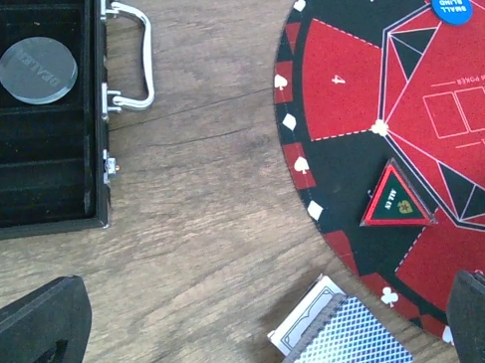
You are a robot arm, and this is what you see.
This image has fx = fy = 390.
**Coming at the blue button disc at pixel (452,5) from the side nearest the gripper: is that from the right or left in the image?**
Left.

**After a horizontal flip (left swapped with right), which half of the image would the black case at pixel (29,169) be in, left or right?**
Right.

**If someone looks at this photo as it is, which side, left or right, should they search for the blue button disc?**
Right.

